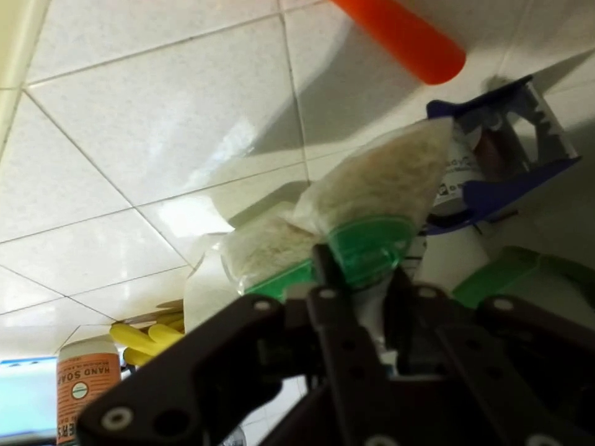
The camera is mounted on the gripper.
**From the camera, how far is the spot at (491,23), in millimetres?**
218mm

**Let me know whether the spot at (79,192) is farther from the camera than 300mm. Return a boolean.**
false

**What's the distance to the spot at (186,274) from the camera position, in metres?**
0.392m

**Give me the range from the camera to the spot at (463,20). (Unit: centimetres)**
21.2cm

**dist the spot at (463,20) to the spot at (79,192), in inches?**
8.4in

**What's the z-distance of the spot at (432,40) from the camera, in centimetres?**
20.8cm

